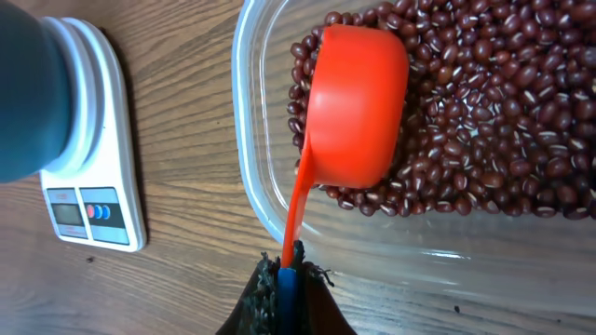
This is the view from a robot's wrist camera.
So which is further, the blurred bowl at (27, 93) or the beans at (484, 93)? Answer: The blurred bowl.
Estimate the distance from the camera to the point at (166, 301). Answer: 274 millimetres.
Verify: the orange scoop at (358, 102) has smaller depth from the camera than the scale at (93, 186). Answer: Yes.
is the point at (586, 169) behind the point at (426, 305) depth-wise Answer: No.
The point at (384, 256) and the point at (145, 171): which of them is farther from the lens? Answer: The point at (145, 171).
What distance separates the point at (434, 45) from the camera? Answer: 123 millimetres.
